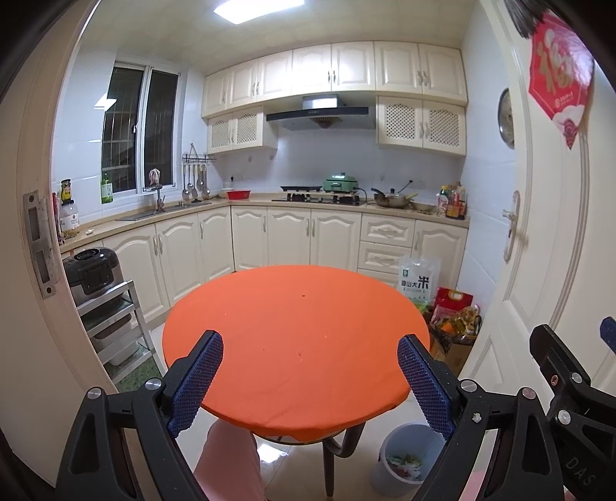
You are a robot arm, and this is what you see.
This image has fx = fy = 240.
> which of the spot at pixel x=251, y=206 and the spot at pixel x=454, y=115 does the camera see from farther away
spot at pixel x=251, y=206
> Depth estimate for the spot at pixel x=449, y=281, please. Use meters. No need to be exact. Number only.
1.7
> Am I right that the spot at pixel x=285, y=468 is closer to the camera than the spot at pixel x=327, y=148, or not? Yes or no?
yes
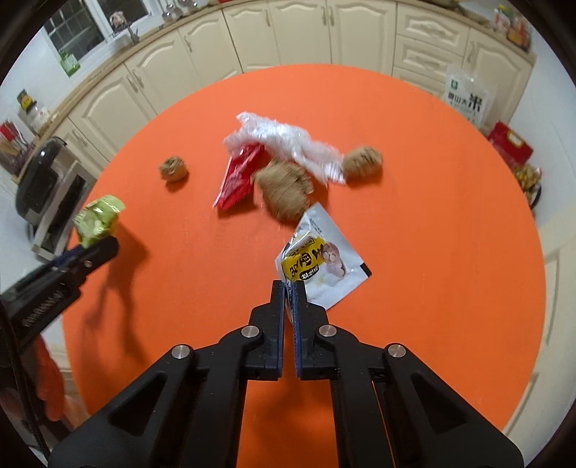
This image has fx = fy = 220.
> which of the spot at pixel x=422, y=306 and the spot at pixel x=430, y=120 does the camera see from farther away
spot at pixel x=430, y=120
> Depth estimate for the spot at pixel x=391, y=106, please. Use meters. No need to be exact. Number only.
0.2
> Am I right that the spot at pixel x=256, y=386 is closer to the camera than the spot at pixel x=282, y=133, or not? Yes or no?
yes
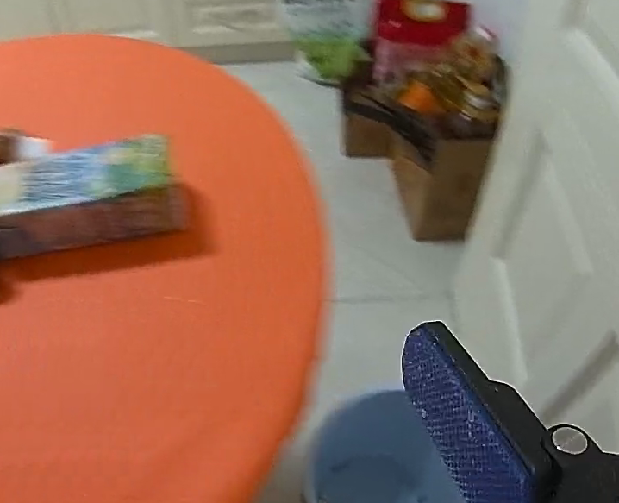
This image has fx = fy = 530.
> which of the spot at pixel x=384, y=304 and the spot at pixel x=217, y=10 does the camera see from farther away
spot at pixel x=217, y=10
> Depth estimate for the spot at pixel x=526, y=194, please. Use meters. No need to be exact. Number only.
0.7
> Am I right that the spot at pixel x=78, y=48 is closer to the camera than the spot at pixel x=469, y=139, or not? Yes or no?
yes
